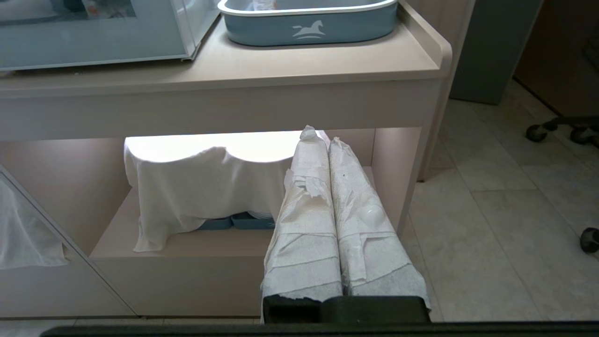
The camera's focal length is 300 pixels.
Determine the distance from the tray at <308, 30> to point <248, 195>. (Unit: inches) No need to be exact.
The distance is about 16 inches.

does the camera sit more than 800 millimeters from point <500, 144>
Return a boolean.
True

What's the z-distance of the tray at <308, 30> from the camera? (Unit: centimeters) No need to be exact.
53 centimeters or so.

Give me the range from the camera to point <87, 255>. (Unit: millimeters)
Close to 828 millimeters.

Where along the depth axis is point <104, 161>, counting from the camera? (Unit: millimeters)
It's roughly 904 millimeters from the lens.

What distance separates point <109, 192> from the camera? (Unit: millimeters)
Its depth is about 920 millimeters.

